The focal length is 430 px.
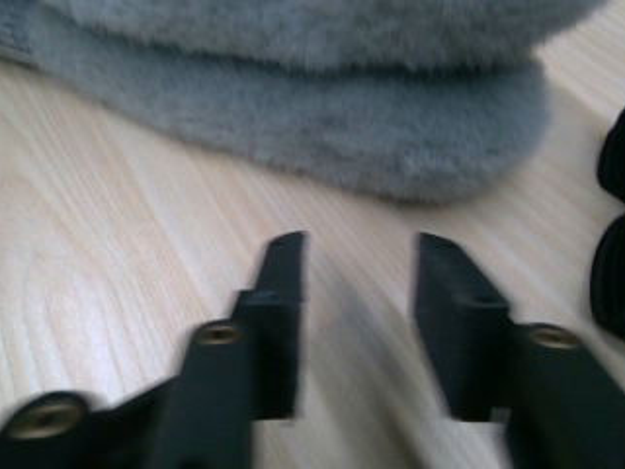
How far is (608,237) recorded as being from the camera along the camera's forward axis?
0.125 metres

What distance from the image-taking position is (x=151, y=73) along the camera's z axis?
0.463ft

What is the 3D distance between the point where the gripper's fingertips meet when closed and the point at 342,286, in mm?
15

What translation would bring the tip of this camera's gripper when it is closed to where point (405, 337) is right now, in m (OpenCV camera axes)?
(0.015, 0.022, 0.004)

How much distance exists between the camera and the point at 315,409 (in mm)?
108

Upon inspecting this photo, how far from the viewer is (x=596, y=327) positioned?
11.5 cm

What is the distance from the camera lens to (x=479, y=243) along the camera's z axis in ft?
0.423

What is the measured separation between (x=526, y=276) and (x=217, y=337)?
96mm

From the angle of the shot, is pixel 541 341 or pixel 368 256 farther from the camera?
pixel 368 256

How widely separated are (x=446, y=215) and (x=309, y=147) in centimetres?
4.8

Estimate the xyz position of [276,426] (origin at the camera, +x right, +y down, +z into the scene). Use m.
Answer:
(-0.009, 0.048, 0.106)

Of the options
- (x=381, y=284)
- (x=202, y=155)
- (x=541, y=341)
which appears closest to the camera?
(x=541, y=341)

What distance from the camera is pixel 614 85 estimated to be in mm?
159

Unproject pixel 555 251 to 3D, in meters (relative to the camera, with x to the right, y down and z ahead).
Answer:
(0.073, 0.005, 0.127)

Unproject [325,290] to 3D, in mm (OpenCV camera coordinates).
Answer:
(4, 16, 124)

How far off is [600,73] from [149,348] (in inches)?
7.43

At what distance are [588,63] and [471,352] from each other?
6.01 inches

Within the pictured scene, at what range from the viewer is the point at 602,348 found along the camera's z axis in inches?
4.41

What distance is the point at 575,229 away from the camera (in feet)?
0.427

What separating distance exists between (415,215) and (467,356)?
6.9 cm

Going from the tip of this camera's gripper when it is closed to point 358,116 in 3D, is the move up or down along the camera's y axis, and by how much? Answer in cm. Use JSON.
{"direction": "up", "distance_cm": 4.0}

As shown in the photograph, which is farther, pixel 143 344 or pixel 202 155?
pixel 202 155

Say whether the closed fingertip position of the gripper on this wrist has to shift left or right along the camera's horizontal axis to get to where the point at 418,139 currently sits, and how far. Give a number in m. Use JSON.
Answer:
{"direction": "right", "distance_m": 0.020}

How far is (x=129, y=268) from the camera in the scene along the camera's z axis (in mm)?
129

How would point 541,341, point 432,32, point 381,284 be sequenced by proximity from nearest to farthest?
1. point 541,341
2. point 432,32
3. point 381,284

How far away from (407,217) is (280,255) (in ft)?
0.200

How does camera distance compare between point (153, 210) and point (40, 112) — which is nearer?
point (153, 210)
